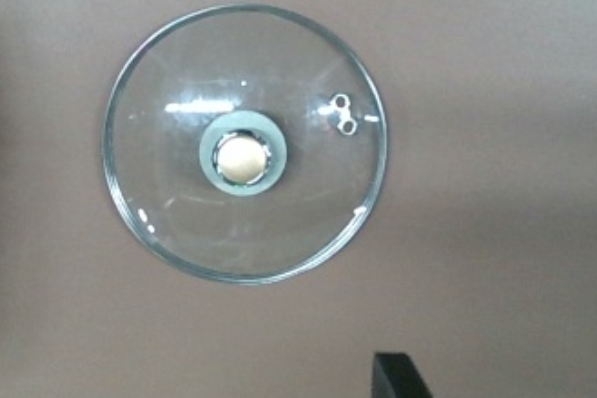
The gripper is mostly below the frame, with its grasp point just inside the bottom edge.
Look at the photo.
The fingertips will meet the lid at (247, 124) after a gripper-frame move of four centimetres right, three centimetres up and forty centimetres forward.
